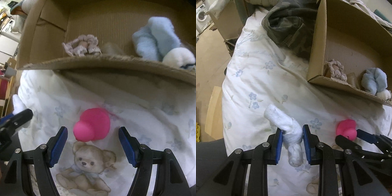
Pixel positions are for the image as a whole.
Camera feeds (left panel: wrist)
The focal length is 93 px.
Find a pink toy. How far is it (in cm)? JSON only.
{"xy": [93, 126], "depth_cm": 10.5}
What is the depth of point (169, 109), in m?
0.099
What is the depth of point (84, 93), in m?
0.141
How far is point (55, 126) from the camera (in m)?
0.158
